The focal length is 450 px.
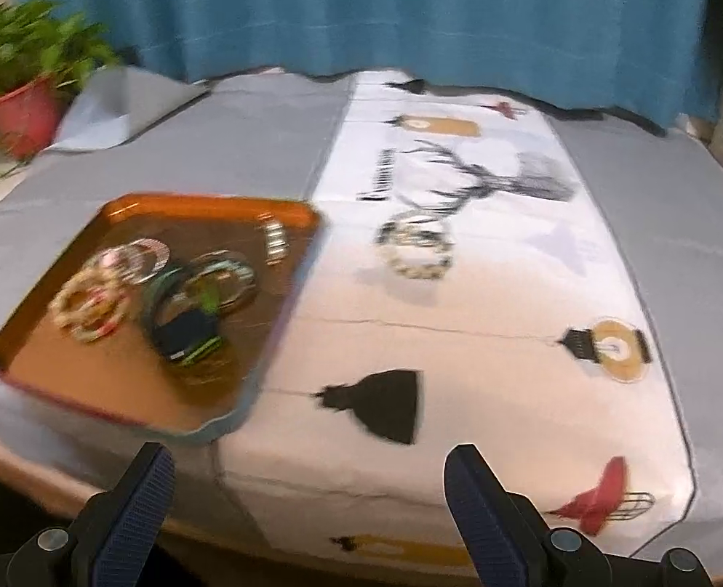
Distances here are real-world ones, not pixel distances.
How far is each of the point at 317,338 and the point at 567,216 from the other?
297mm

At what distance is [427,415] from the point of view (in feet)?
0.88

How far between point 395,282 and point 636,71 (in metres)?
0.60

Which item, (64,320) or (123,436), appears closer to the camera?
(123,436)

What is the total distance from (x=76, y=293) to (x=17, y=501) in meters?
0.20

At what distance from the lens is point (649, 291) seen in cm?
35.1

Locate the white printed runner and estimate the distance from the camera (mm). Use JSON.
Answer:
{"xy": [495, 372], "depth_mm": 292}

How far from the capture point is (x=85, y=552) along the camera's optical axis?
2.36 inches

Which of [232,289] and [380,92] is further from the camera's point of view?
[380,92]

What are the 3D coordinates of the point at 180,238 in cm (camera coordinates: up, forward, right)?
(5.5, 40.6, -17.3)

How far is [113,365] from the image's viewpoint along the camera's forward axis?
0.29 meters

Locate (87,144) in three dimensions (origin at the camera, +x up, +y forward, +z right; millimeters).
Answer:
(253, 598, -432)

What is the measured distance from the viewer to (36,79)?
522 millimetres

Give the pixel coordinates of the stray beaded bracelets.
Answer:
(415,248)

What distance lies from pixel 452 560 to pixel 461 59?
0.66 meters

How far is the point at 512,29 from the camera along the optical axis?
577mm

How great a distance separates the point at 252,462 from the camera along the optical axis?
0.827 ft

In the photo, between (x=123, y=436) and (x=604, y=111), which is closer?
(x=123, y=436)

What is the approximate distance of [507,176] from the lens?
1.598ft
